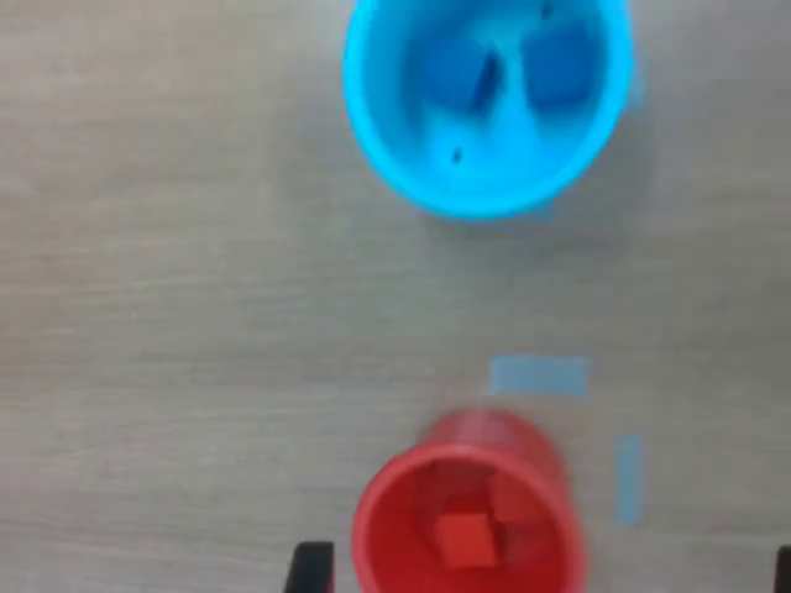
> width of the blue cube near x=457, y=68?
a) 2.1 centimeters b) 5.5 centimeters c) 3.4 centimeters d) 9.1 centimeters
c) 3.4 centimeters
